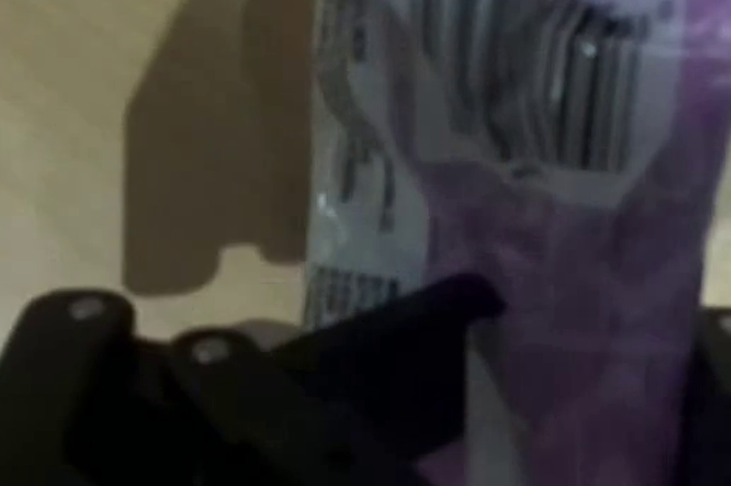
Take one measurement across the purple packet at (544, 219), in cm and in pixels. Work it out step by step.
Actual size ≈ 5.2 cm
Endpoints: (315, 160), (703, 261)
Size in the image = √((703 - 315)² + (261 - 160)²) = 401 px
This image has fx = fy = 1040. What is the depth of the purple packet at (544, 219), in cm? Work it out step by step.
Depth = focal length × actual size / size in the image = 1040 × 5.2 / 401 = 13.5 cm
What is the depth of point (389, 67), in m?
0.13
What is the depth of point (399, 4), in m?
0.13
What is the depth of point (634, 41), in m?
0.12
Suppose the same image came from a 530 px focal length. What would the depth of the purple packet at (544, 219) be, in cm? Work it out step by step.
Depth = focal length × actual size / size in the image = 530 × 5.2 / 401 = 6.9 cm
